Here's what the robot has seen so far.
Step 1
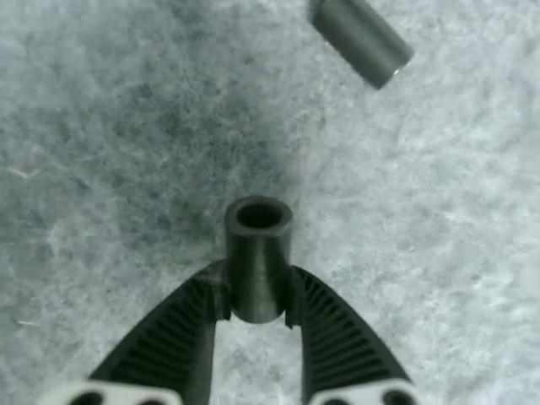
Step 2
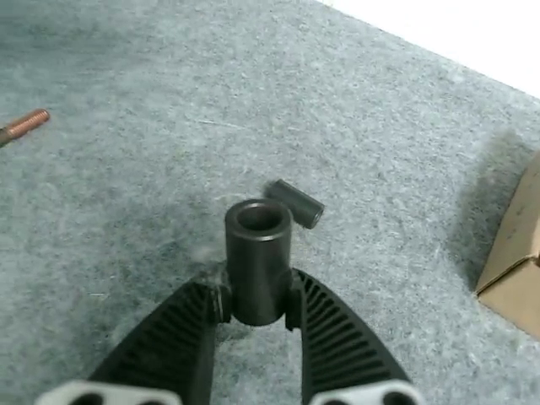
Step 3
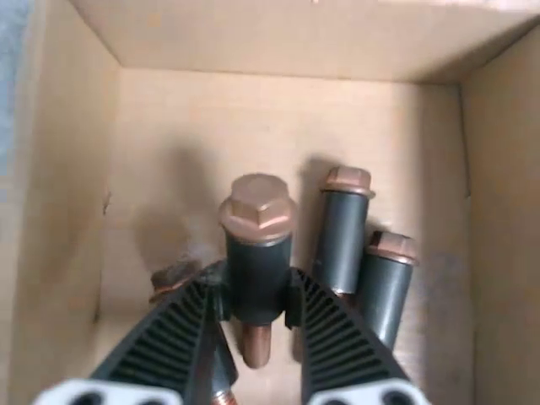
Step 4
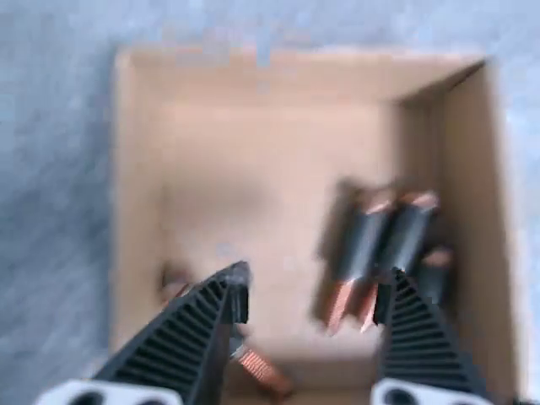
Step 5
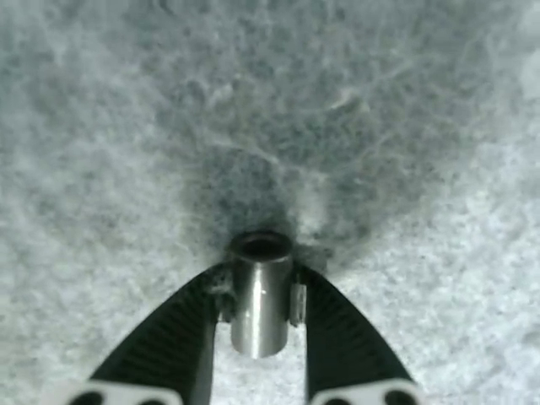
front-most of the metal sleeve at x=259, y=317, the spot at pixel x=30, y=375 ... The metal sleeve at x=259, y=317.
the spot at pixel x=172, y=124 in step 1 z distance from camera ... 5.2 inches.
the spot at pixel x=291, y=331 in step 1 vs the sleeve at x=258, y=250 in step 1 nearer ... The sleeve at x=258, y=250 in step 1.
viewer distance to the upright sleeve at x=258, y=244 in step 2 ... 3.7 inches.
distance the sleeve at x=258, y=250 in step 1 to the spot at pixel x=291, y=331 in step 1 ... 2.2 inches.
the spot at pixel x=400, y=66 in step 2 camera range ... 14.9 inches.
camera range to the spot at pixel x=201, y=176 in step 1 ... 5.2 inches.
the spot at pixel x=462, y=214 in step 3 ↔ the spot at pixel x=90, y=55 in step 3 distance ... 6.0 inches.
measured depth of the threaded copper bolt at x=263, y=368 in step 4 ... 7.0 inches.
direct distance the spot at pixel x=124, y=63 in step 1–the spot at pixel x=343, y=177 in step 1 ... 3.4 inches.
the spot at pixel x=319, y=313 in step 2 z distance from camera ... 4.0 inches.
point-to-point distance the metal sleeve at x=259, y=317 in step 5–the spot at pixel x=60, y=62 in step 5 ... 3.8 inches.
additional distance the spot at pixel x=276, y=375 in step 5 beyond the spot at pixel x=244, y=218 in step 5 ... 1.1 inches.
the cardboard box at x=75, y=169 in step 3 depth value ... 4.8 inches.
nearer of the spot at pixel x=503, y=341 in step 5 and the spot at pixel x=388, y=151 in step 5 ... The spot at pixel x=388, y=151 in step 5.
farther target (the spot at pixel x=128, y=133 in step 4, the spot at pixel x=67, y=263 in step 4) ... The spot at pixel x=67, y=263 in step 4.
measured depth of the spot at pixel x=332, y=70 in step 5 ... 4.5 inches.
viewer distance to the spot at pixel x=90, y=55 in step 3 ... 5.1 inches.
